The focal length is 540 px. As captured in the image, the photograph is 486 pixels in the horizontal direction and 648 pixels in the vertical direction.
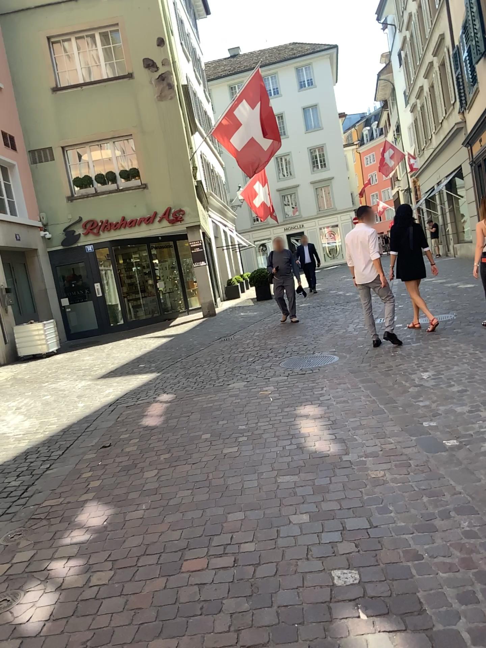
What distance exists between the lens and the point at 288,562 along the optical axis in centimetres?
239

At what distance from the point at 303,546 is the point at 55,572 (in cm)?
123

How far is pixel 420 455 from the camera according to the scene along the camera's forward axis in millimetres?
3311

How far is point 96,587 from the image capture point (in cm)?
245

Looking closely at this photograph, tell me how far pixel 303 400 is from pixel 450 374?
4.39 feet

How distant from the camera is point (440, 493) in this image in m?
2.80

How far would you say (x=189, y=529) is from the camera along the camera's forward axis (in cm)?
284

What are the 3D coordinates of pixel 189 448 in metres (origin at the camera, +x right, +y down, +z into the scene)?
(-0.41, 0.96, 4.13)

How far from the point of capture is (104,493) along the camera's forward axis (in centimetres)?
354

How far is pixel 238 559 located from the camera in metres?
2.48

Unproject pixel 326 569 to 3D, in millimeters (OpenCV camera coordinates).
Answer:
(350, 1050, 2293)

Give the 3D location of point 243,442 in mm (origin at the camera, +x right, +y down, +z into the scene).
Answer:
(-7, 900, 4023)

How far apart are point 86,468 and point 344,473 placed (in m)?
2.01

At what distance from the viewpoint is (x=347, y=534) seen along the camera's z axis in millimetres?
2549

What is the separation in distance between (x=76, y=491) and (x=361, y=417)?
214 centimetres

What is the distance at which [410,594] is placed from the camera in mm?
2059
